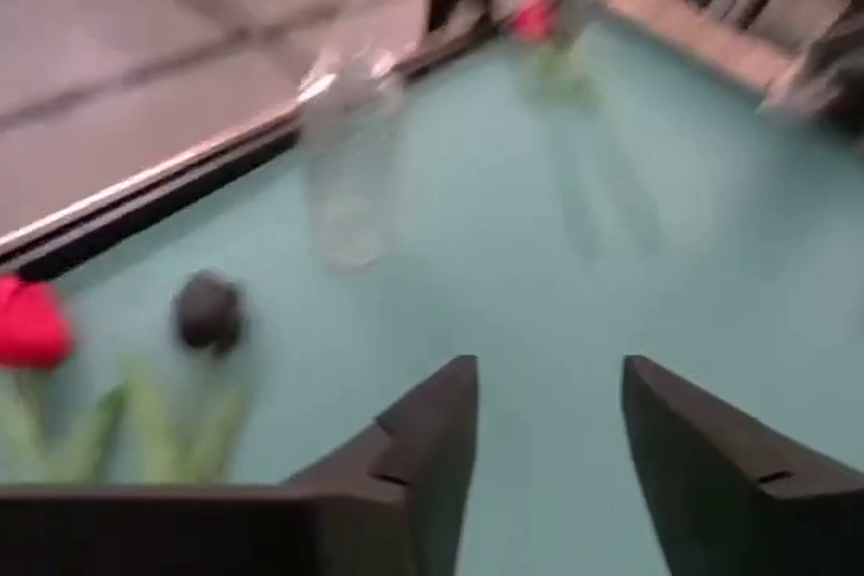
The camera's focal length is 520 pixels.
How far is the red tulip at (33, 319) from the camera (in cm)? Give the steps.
Actual size ≈ 4.3 cm
Endpoints: (33, 284), (33, 367)
Size in the image = 367 - 284 = 83 px
Depth = focal length · actual size / size in the image = 520 · 4.3 / 83 = 26.9 cm
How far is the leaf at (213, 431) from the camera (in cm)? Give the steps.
Actual size ≈ 2.0 cm
Endpoints: (200, 426), (236, 440)
Size in the image = √((236 - 200)² + (440 - 426)²) = 39 px
Depth = focal length · actual size / size in the image = 520 · 2.0 / 39 = 26.7 cm
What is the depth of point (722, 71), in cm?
61.4
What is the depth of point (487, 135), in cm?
45.1
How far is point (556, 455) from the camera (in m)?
0.300
